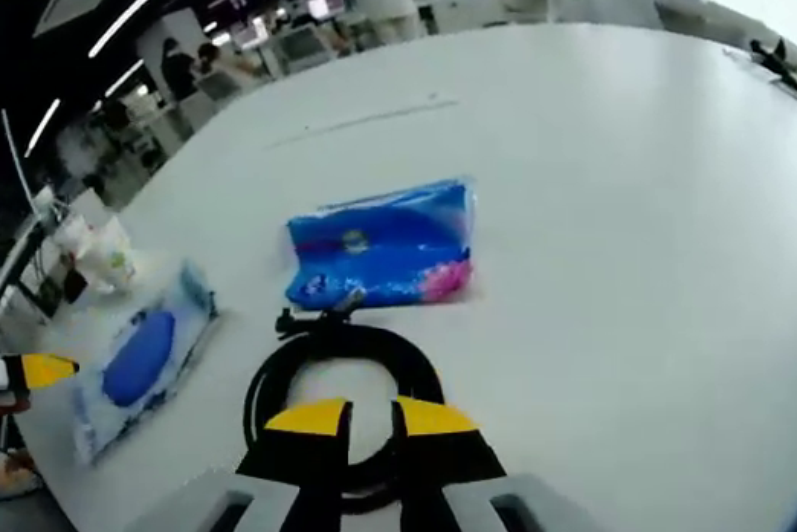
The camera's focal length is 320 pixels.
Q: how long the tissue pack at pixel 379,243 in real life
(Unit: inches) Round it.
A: 5
